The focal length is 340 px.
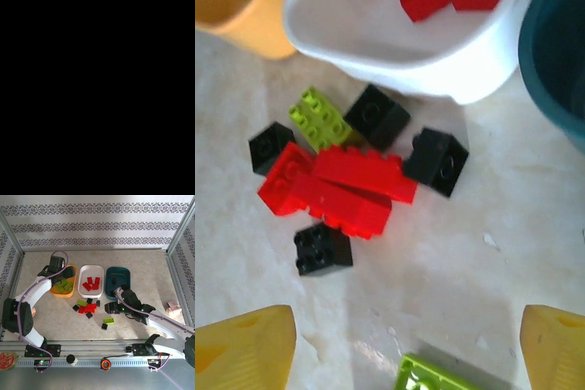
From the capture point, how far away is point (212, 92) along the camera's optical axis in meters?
0.379

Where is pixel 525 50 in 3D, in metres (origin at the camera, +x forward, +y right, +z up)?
(0.136, 0.055, 0.059)

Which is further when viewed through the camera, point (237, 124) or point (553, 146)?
point (237, 124)

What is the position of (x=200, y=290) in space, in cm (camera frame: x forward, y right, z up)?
(31.0, -16.8, -8.4)

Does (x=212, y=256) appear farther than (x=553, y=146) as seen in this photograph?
Yes

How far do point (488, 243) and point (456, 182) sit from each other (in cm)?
4.2

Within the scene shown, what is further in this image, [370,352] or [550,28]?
[370,352]

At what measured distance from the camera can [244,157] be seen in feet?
1.060

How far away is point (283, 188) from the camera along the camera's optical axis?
25.7 centimetres

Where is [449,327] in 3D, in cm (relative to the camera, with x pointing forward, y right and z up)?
(19.1, 3.4, -7.4)

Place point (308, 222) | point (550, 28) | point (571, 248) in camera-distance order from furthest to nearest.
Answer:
point (308, 222), point (571, 248), point (550, 28)

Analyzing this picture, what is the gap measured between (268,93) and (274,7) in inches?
3.30

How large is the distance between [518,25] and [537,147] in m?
0.065

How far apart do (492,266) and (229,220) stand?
0.774 ft

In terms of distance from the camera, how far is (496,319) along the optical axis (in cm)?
17.9

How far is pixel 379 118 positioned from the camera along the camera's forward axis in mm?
222

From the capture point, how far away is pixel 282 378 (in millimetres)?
87

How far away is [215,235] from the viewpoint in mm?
317

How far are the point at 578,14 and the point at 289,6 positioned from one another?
0.579 feet

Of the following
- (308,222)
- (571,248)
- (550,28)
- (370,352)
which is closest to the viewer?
(550,28)

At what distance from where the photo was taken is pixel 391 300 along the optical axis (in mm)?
213

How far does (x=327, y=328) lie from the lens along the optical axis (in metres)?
0.232

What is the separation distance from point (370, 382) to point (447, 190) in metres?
0.125
